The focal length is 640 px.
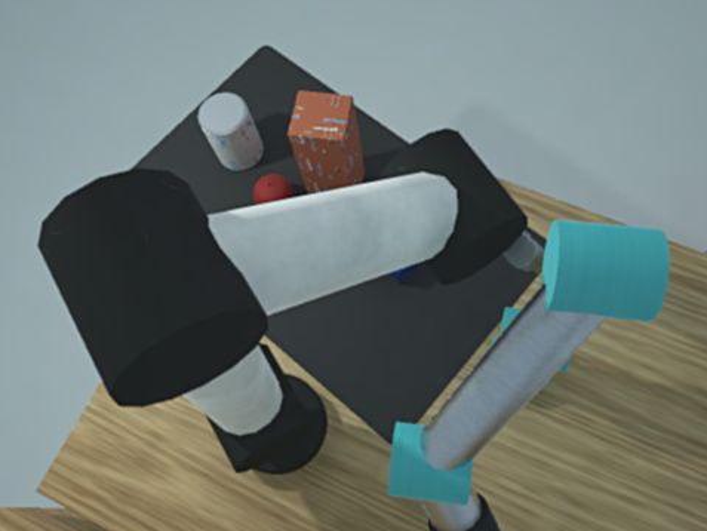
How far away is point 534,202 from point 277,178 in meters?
0.393

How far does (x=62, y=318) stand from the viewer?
2.006 m

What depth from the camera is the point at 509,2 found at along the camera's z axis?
228.7cm

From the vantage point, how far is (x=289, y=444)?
75.1 cm

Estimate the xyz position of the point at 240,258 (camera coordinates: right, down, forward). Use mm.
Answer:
(-71, -4, 409)

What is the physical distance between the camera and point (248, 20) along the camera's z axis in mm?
2365

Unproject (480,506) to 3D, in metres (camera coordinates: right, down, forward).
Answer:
(0.127, 0.239, 0.626)

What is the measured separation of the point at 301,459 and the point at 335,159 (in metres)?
0.399

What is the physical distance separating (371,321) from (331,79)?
149.4 cm

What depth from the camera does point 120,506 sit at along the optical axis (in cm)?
87.3

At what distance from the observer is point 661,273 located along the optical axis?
0.433 metres

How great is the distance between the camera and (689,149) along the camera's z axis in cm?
201.1

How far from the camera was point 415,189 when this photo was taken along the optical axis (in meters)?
0.539

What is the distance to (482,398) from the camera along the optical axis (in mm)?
529

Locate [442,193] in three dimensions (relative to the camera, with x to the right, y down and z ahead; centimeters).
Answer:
(7.7, -6.2, 55.2)

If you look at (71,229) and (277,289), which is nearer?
(71,229)

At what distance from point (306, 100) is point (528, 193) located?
14.74 inches

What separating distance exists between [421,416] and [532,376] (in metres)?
0.397

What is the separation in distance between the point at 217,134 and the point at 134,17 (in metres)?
1.749
